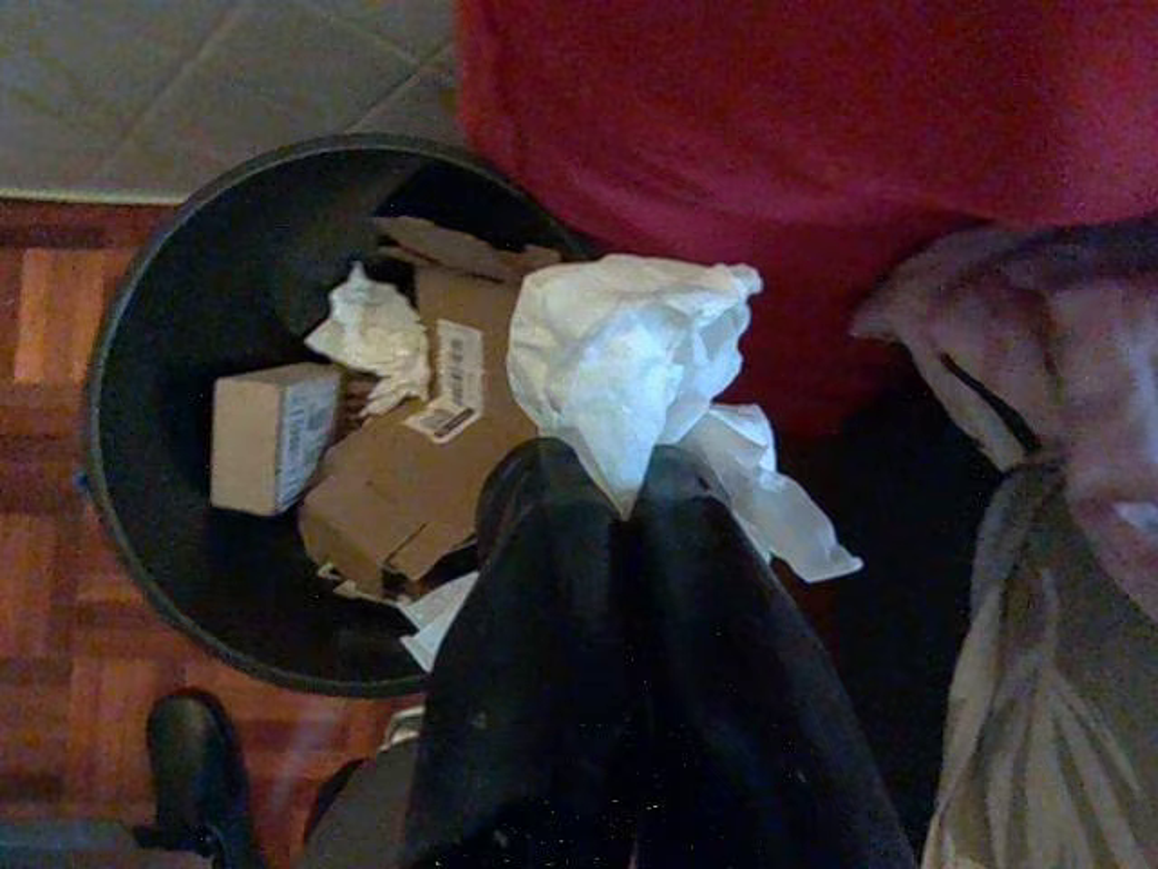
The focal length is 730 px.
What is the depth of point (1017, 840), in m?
0.347
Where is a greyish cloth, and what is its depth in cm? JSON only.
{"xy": [1043, 542], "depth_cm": 35.2}
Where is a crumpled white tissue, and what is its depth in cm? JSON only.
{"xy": [625, 353], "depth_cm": 8.0}
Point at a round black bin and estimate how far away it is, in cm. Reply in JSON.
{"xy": [138, 344], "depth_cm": 39.5}
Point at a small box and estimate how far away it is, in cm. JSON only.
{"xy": [270, 437], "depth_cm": 46.1}
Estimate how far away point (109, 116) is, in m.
0.520
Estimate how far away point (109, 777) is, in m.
0.634
